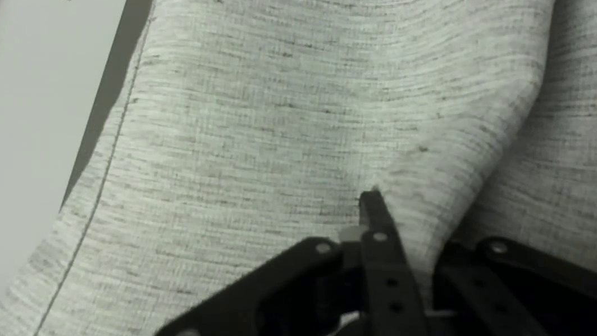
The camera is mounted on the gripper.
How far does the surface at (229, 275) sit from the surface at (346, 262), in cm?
~5.5 centimeters
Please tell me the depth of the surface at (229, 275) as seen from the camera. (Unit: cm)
It's roughly 15.8 centimeters from the lens.
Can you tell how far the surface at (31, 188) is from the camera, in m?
Roughly 1.247 meters.
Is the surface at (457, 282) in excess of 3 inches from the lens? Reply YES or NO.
YES
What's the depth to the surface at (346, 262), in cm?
12.2 centimeters.
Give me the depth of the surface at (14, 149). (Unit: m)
Roughly 1.240 meters.
